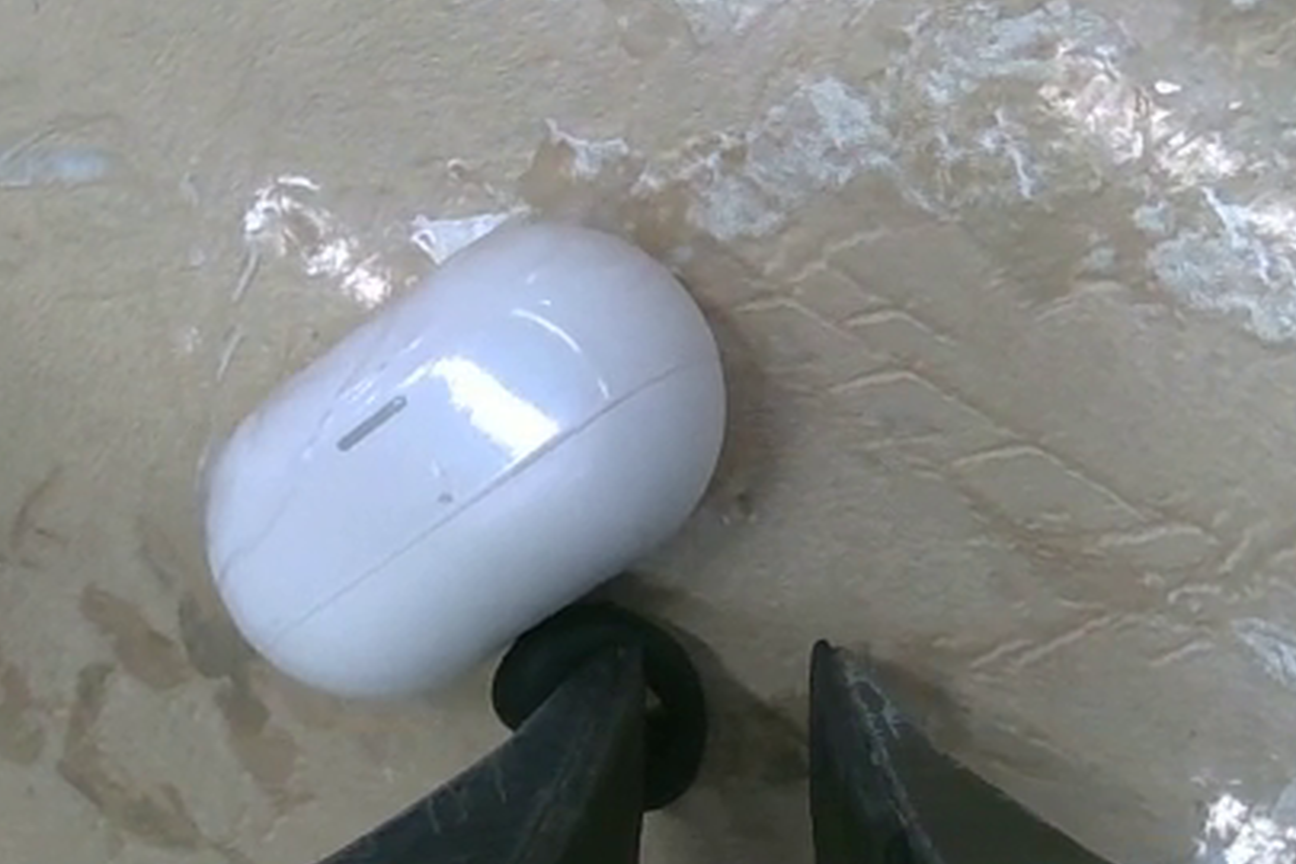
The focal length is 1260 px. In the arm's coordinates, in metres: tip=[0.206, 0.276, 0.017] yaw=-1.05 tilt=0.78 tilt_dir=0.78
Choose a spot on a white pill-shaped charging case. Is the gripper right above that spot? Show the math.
White pill-shaped charging case: pixel (507, 436)
Spot straight below the gripper: (731, 659)
Offset right in the image: about -0.018 m
Offset up in the image: about 0.029 m
Image right, in the arm's axes = (cos(yaw), sin(yaw)) = (cos(-1.05), sin(-1.05)) = (0.498, -0.867)
Image up, in the arm's axes = (-sin(yaw), cos(yaw)) = (0.867, 0.498)
Move = offset right * image right + offset up * image up = -0.018 * (0.498, -0.867) + 0.029 * (0.867, 0.498) = (0.016, 0.030) m
Goal = tip + move = (0.206, 0.276) + (0.016, 0.030) = (0.222, 0.306) m
Length of the move = sqrt(0.016^2 + 0.030^2) = 0.034 m
Lined up (within 0.02 m)? 0.034 >= 0.02, so no
